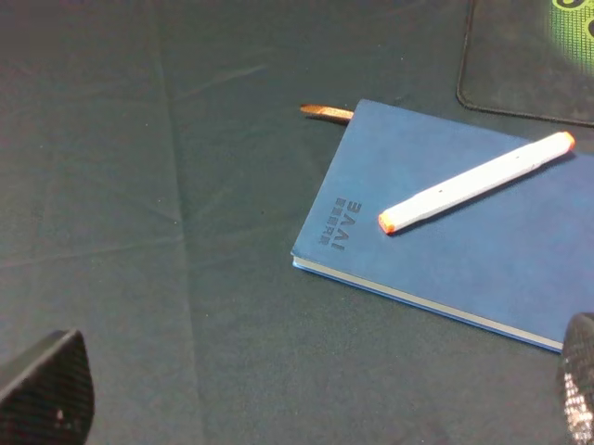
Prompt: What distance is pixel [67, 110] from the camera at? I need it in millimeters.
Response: 475 millimeters

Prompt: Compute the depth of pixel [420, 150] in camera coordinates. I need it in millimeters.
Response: 414 millimeters

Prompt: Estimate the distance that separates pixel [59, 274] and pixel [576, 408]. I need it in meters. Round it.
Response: 0.37 meters

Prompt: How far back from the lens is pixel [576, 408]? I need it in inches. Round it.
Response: 4 inches

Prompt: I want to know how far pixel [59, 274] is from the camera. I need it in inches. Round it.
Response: 16 inches

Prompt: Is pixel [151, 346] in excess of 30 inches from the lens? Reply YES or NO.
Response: NO

